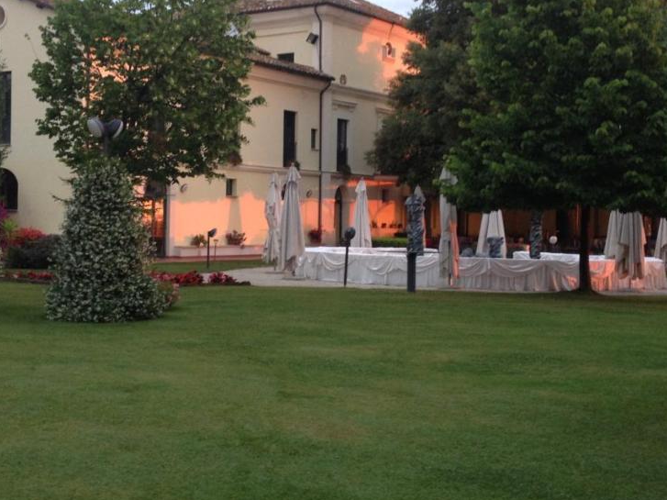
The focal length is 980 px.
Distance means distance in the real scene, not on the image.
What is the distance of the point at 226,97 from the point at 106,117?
135 inches

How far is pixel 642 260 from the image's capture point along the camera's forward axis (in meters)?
23.3

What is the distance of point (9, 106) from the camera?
1436 inches

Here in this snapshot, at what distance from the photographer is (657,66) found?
19441 mm

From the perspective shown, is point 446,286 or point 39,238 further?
point 39,238

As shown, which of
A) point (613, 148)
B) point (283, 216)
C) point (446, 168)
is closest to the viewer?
point (613, 148)

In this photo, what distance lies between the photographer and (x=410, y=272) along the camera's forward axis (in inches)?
832

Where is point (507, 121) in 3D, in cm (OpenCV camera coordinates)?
(352, -260, 1969)

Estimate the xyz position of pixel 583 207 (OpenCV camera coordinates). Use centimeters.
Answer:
(524, -89, 2050)

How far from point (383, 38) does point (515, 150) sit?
28786 millimetres

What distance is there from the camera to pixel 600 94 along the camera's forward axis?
18.7 meters

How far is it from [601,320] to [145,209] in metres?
7.26

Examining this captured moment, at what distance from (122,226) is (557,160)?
30.0 ft

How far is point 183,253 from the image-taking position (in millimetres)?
37303

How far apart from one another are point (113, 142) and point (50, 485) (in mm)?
21166

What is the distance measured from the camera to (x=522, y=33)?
1967cm

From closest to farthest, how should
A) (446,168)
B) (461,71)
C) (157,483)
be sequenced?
1. (157,483)
2. (446,168)
3. (461,71)

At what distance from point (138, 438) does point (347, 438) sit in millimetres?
1404

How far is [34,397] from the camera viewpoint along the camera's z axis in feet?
25.9

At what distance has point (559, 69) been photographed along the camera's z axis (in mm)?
19426

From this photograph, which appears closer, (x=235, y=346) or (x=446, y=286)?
(x=235, y=346)

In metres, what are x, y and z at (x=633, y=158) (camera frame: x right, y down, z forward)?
(5.74, -1.76, 18.67)

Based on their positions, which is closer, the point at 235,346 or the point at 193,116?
the point at 235,346
